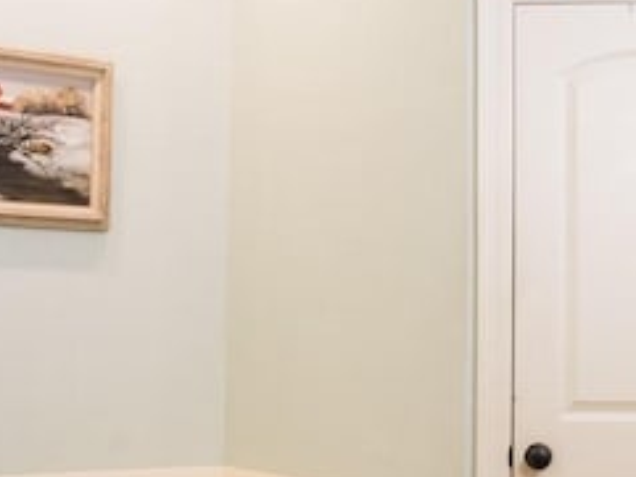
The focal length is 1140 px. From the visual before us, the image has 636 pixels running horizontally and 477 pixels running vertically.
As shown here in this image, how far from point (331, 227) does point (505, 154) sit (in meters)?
0.62

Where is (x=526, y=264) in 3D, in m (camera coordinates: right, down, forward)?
(0.51, 0.07, 2.78)

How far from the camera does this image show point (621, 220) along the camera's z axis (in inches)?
110

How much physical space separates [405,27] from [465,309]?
0.77m

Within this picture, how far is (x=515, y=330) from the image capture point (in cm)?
277

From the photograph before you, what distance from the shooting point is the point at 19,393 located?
10.9 feet

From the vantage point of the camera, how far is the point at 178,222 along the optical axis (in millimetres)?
3630

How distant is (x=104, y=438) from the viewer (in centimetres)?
345

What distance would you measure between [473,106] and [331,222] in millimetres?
600

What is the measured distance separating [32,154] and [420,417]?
138 cm

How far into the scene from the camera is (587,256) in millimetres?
2780

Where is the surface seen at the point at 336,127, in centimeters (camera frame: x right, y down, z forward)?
(5, -31, 324)

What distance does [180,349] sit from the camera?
3.60 metres

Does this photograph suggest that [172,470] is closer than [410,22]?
No

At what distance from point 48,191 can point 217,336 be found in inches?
28.3

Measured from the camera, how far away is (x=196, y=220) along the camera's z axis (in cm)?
367

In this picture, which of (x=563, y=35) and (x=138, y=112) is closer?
(x=563, y=35)

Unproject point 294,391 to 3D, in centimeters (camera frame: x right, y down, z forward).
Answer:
(-7, 45, 334)

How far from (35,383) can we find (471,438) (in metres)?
1.35

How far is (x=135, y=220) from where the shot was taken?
11.6 ft
